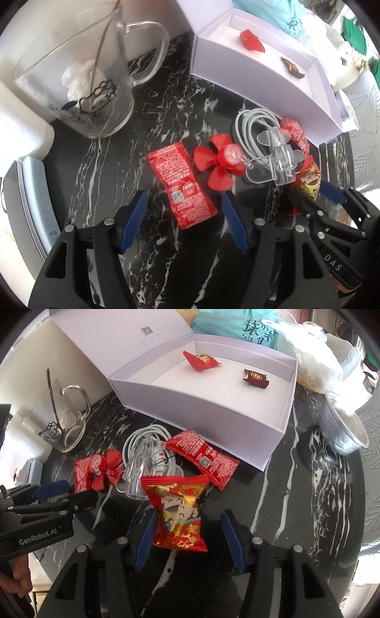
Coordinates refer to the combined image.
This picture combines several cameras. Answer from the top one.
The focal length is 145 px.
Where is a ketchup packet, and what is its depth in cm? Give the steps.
Location: (181, 184)
Edge pixels: (164, 147), (200, 222)
Span in the image = √((200 − 164)² + (222 − 147)²) = 83 px
Physical span ≈ 7.4 cm
Distance from the camera = focal length × physical span / span in the image = 145 × 7.4 / 83 = 12.9 cm
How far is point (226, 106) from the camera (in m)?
0.158
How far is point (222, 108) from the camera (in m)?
0.157
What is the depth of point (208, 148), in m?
0.141
